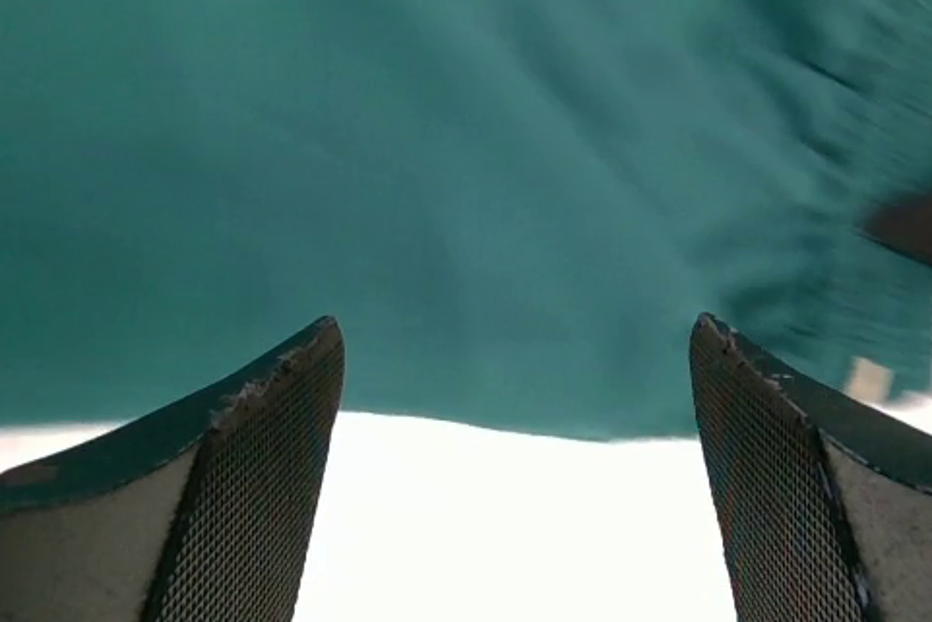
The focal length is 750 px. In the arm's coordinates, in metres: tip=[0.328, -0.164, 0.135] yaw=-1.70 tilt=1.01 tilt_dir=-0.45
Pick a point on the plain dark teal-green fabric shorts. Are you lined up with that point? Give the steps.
Plain dark teal-green fabric shorts: at (512, 70)
Where the gripper would land, going straight down: (373, 292)
Offset right in the picture ≈ 0.046 m
Offset up in the picture ≈ 0.074 m
Picture right, in the arm's axes = (cos(yaw), sin(yaw)) = (cos(-1.70), sin(-1.70)) = (-0.129, -0.992)
Picture up, in the arm's axes = (-sin(yaw), cos(yaw)) = (0.992, -0.129)
Move = offset right · picture right + offset up · picture up = 0.046 · (-0.129, -0.992) + 0.074 · (0.992, -0.129) = (0.067, -0.055) m
Target = tip + move = (0.328, -0.164) + (0.067, -0.055) = (0.395, -0.219) m
Length of the move = √(0.067² + (-0.055)²) = 0.087 m
Lined up (within 0.02 m)? 0.087 ≥ 0.02, so no
